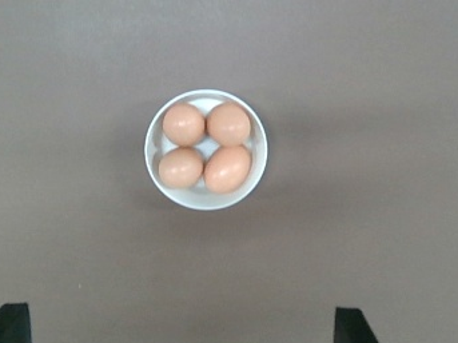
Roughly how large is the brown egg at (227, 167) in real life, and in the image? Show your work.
Real span ≈ 4.5 cm
Edge pixels: (227, 147), (227, 192)
Span in pixels = 192 - 147 = 45 px
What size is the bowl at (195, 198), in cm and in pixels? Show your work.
Real span ≈ 12.2 cm
Edge pixels: (144, 150), (267, 150)
Span in pixels = 267 - 144 = 123 px
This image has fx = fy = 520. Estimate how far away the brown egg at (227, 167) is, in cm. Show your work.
Depth = focal length · real span / span in pixels = 520 · 4.5 / 45 = 52.0 cm
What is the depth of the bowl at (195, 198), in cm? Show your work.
Depth = focal length · real span / span in pixels = 520 · 12.2 / 123 = 51.6 cm
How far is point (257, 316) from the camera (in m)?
0.583
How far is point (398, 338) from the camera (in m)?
0.592
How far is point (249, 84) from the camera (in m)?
0.540
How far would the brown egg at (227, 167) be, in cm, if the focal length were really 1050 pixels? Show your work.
Depth = focal length · real span / span in pixels = 1050 · 4.5 / 45 = 105.0 cm
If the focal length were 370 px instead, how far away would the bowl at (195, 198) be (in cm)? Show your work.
Depth = focal length · real span / span in pixels = 370 · 12.2 / 123 = 36.7 cm
